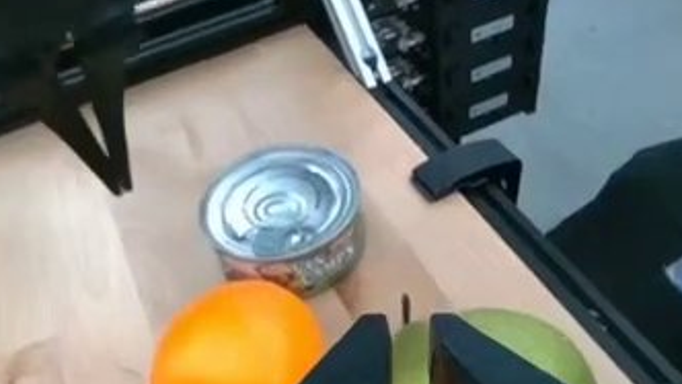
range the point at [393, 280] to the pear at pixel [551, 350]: 12 cm
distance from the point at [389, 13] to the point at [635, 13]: 154 cm
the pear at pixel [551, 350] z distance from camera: 23 cm
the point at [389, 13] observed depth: 56 cm
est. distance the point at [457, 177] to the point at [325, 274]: 10 cm
